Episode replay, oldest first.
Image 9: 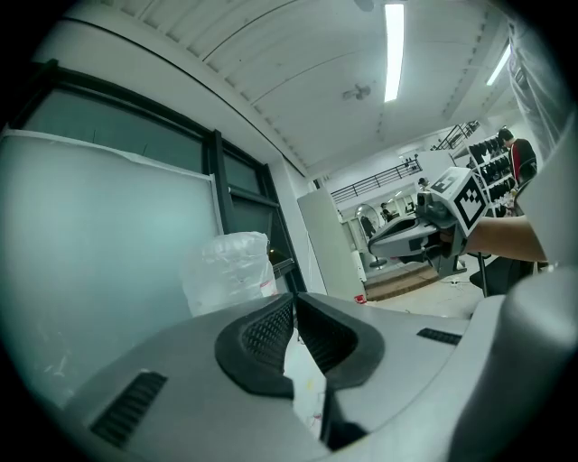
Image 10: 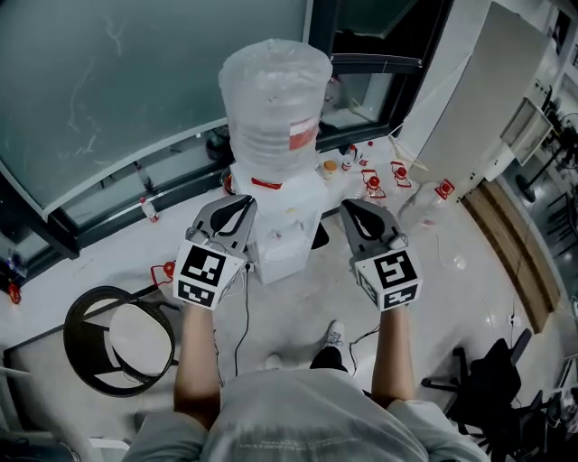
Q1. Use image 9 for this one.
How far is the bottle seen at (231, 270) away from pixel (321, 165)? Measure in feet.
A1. 10.0 feet

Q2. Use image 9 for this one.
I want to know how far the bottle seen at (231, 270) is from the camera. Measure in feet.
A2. 1.0 feet

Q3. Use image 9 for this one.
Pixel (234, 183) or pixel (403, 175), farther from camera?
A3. Pixel (403, 175)

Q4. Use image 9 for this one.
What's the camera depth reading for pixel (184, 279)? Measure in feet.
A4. 1.0 feet

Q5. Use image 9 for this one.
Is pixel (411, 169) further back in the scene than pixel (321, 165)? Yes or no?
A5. Yes

